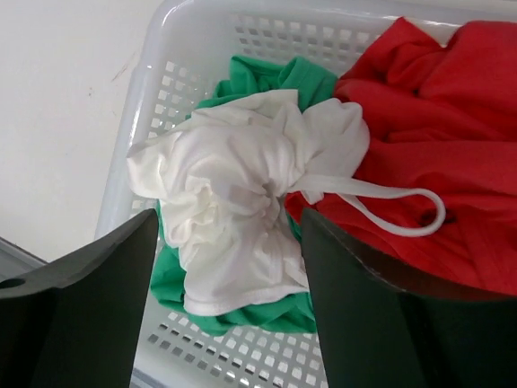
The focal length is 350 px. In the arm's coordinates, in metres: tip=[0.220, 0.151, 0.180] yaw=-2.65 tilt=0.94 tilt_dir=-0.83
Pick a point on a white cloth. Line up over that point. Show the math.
White cloth: at (218, 172)
Where the gripper would land: (262, 207)
Gap right in the image ≈ -0.020 m
Gap up in the image ≈ 0.021 m
Image right, in the arm's axes = (cos(yaw), sin(yaw)) = (cos(-2.65), sin(-2.65)) = (-0.882, -0.472)
Image up, in the arm's axes = (-sin(yaw), cos(yaw)) = (0.472, -0.882)
Move = gap right * image right + gap up * image up = -0.020 * (-0.882, -0.472) + 0.021 * (0.472, -0.882) = (0.028, -0.009) m
Goal = tip + move = (0.220, 0.151) + (0.028, -0.009) = (0.248, 0.142) m
Distance to move = sqrt(0.028^2 + (-0.009)^2) = 0.029 m
Already lined up (within 0.02 m)? 0.029 >= 0.02, so no
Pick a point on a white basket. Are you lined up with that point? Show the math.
White basket: at (206, 23)
Where the gripper would land: (262, 207)
Gap right in the image ≈ -0.044 m
Gap up in the image ≈ 0.124 m
Image right, in the arm's axes = (cos(yaw), sin(yaw)) = (cos(-2.65), sin(-2.65)) = (-0.882, -0.472)
Image up, in the arm's axes = (-sin(yaw), cos(yaw)) = (0.472, -0.882)
Move = gap right * image right + gap up * image up = -0.044 * (-0.882, -0.472) + 0.124 * (0.472, -0.882) = (0.097, -0.089) m
Goal = tip + move = (0.220, 0.151) + (0.097, -0.089) = (0.317, 0.062) m
Distance to move = sqrt(0.097^2 + (-0.089)^2) = 0.132 m
Lined up (within 0.02 m)? 0.132 >= 0.02, so no
